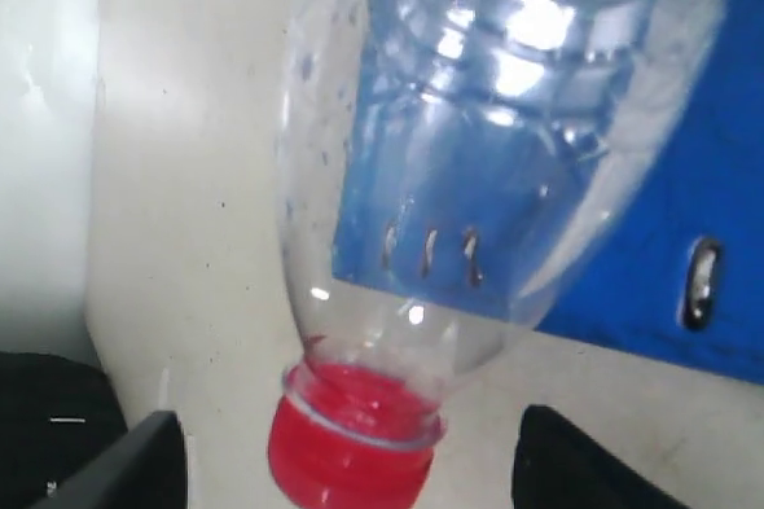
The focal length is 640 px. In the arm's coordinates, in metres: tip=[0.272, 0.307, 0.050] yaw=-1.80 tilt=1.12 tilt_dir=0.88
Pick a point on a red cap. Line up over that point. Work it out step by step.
Red cap: pixel (342, 473)
Going straight down, the gripper lands at: (345, 454)
Error right in the image ≈ 0.009 m
Error up in the image ≈ -0.001 m
Image right, in the arm's axes = (cos(yaw), sin(yaw)) = (cos(-1.80), sin(-1.80)) = (-0.227, -0.974)
Image up, in the arm's axes = (-sin(yaw), cos(yaw)) = (0.974, -0.227)
Move = error right × image right + error up × image up = 0.009 × (-0.227, -0.974) + (-0.001) × (0.974, -0.227) = (-0.003, -0.009) m
Goal = tip + move = (0.272, 0.307) + (-0.003, -0.009) = (0.269, 0.298) m
Length of the move = √((-0.003)² + (-0.009)²) = 0.009 m
Lined up already (within 0.02 m)? 0.009 < 0.02, so yes
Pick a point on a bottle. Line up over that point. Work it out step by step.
Bottle: pixel (466, 143)
Going straight down, the gripper lands at: (345, 454)
Error right in the image ≈ -0.012 m (measured parallel to the ground, though from here the point appears right of the landing spot)
Error up in the image ≈ 0.068 m
Image right, in the arm's axes = (cos(yaw), sin(yaw)) = (cos(-1.80), sin(-1.80)) = (-0.227, -0.974)
Image up, in the arm's axes = (-sin(yaw), cos(yaw)) = (0.974, -0.227)
Move = error right × image right + error up × image up = -0.012 × (-0.227, -0.974) + 0.068 × (0.974, -0.227) = (0.069, -0.004) m
Goal = tip + move = (0.272, 0.307) + (0.069, -0.004) = (0.341, 0.303) m
Length of the move = √(0.069² + (-0.004)²) = 0.069 m
Lined up already (within 0.02 m)? 0.069 ≥ 0.02, so no
